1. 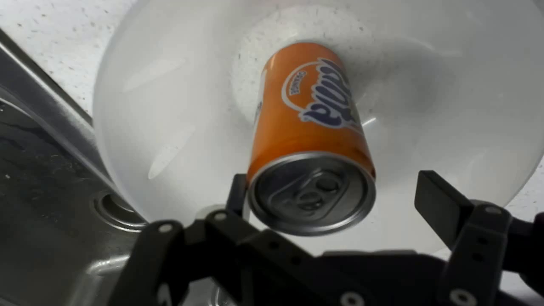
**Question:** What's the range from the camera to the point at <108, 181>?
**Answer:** ~0.291 metres

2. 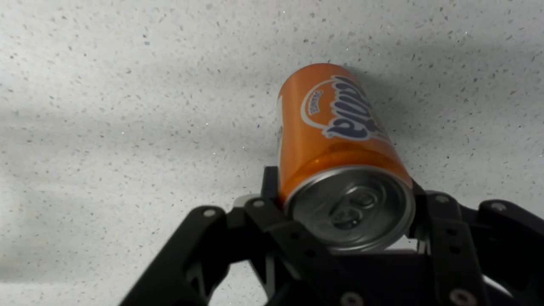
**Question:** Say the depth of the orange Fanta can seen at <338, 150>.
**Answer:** ~0.125 metres

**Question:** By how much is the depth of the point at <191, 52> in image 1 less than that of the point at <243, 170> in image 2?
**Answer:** 0.055 metres

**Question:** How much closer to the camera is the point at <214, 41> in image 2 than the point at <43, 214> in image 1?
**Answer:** 0.341 metres

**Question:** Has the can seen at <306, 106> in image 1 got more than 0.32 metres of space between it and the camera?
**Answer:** no

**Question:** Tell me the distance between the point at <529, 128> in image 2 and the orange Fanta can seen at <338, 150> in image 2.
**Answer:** ~0.198 metres

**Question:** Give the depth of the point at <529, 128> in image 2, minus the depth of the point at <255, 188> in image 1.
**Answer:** 0.101 metres

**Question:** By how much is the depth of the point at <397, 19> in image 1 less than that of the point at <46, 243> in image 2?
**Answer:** 0.088 metres

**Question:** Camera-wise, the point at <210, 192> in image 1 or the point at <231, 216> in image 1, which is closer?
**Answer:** the point at <231, 216> in image 1

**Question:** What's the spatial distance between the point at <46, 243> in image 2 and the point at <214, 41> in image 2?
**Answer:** ~0.234 metres

